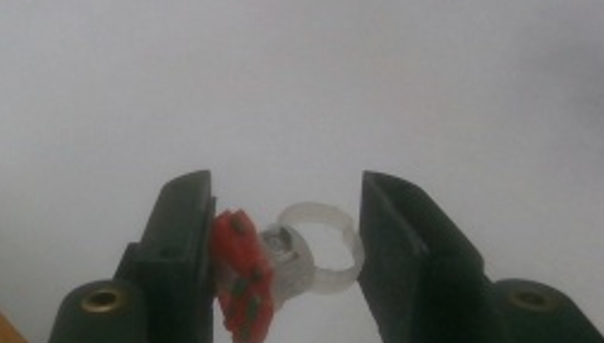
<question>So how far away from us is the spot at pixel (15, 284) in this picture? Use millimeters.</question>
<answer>Approximately 196 millimeters.</answer>
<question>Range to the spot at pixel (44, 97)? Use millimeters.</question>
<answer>Depth: 262 millimeters.</answer>
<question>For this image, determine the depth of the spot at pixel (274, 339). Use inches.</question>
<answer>8.0 inches, roughly.</answer>
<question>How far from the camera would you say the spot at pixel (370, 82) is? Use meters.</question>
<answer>0.311 meters.</answer>
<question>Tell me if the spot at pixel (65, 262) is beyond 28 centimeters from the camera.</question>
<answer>no</answer>
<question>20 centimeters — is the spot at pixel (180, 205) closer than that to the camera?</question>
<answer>yes</answer>
